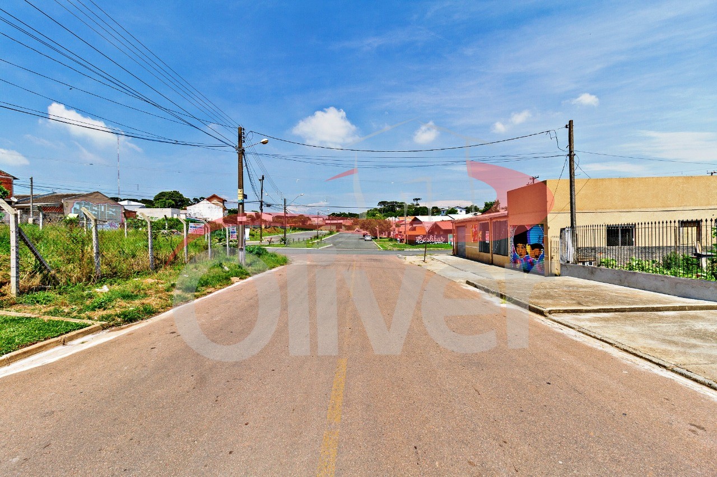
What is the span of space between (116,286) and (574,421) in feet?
37.3

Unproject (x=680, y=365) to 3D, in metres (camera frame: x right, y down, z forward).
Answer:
(4.44, 1.76, 5.14)

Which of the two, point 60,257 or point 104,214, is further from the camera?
point 104,214

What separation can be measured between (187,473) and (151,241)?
42.6ft

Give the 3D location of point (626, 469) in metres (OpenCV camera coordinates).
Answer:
(2.03, 1.75, 2.83)

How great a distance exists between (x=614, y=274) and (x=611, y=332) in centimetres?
709

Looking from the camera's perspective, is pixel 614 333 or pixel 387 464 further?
pixel 614 333

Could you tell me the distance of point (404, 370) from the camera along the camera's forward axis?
4.78m

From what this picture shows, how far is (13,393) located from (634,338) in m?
9.03

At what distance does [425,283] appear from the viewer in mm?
14492

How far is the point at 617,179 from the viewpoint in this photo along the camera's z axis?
17.6m

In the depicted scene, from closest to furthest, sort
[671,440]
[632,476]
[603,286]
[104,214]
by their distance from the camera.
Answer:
[632,476] → [671,440] → [603,286] → [104,214]

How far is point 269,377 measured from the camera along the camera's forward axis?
177 inches

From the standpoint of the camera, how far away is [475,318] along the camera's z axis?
800 cm

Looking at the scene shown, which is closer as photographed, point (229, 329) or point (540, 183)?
point (229, 329)

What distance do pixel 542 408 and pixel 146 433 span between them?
12.4 feet

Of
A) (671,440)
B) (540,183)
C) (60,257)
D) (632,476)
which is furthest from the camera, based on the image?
(540,183)

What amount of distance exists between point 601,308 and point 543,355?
14.6 ft

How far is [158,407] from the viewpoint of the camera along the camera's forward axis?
3766 millimetres

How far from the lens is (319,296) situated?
34.4 ft

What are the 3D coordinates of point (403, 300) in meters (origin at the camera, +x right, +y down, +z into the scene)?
(1.19, 1.67, 9.98)

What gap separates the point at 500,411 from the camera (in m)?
3.71

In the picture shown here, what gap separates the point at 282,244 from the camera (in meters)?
51.5
